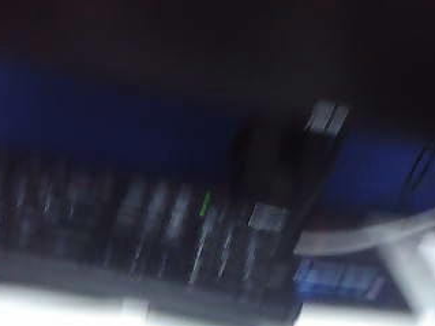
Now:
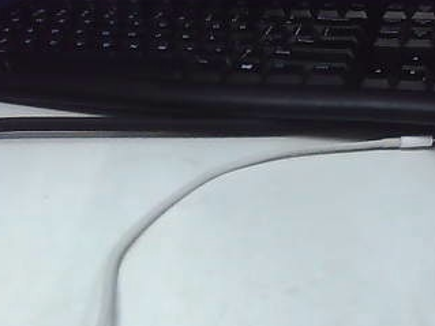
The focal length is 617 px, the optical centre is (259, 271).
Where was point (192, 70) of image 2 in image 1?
out of view
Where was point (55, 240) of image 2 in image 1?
out of view
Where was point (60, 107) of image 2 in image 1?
out of view
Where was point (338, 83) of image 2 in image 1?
[72, 267]
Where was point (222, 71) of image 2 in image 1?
out of view
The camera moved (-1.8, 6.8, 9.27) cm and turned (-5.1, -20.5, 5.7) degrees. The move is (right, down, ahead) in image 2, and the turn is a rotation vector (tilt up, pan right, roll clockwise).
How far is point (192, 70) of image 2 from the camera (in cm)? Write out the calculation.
Same point in image 1: out of view, so can't triangulate
Estimated depth ≈ 37.0 cm
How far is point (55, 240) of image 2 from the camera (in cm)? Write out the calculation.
Same point in image 1: out of view, so can't triangulate
Estimated depth ≈ 27.5 cm
